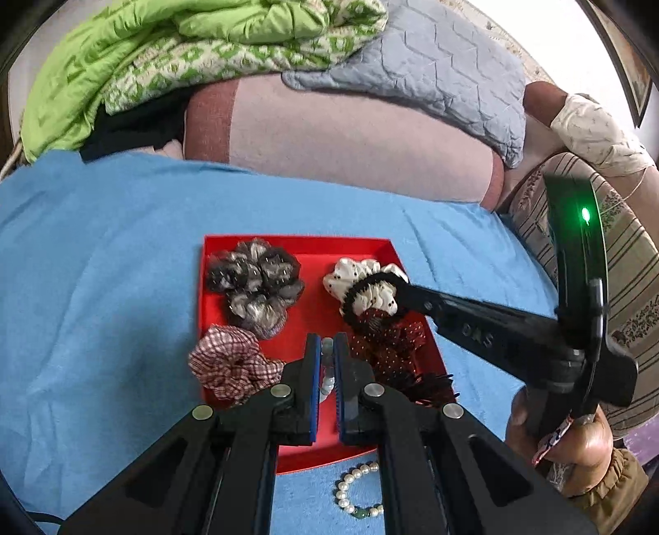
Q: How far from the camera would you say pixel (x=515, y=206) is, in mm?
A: Roughly 572 millimeters from the viewpoint.
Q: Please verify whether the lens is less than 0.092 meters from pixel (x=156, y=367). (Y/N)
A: N
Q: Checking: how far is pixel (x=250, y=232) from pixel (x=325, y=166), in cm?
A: Straight line: 22.5 centimeters.
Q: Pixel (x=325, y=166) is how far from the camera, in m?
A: About 0.455 meters from the camera.
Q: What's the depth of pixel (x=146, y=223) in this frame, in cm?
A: 27.2 centimeters, roughly.
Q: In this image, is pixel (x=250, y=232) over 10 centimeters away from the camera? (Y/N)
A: Y
